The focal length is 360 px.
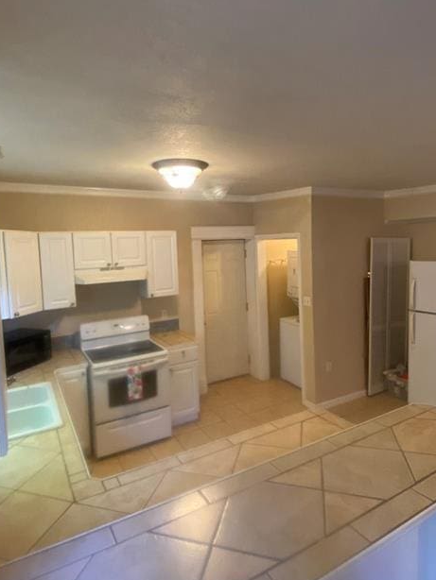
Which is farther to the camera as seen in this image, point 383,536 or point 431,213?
point 431,213

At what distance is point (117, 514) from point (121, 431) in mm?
2050

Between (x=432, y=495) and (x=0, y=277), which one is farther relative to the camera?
(x=0, y=277)

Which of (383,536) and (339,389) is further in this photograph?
(339,389)

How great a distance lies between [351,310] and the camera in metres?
4.41

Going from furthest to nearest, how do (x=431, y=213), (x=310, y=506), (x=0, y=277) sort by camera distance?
(x=431, y=213), (x=0, y=277), (x=310, y=506)

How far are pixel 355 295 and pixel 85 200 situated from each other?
10.7ft

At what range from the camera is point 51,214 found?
3.49 m

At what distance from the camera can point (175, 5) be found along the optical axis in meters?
0.84

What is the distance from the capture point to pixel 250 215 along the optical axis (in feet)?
15.6

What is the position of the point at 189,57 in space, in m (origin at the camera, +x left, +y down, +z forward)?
(0.09, -0.72, 1.08)

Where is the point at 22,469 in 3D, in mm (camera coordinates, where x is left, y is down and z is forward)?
(938, 852, 1743)

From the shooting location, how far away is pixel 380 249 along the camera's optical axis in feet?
14.4

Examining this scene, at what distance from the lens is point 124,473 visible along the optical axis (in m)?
1.89

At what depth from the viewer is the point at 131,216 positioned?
3.94 m

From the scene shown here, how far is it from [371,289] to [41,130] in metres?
3.84

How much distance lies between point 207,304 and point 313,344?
1.43m

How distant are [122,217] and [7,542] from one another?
3.11 metres

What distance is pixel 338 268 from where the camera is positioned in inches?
167

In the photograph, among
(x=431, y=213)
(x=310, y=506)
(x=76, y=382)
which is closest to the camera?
(x=310, y=506)

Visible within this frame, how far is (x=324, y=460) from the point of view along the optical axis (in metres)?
1.51

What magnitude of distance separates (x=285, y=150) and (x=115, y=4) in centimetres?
163

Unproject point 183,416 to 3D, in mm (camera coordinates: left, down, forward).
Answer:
(375, 1320, 3888)
